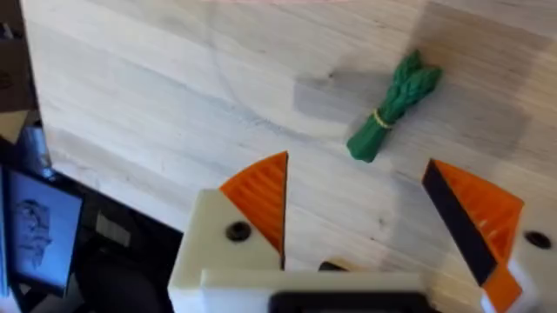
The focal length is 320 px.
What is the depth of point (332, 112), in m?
0.297
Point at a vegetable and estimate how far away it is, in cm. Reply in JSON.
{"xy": [393, 106], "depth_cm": 25.1}
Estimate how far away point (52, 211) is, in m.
0.585
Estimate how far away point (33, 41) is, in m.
0.394
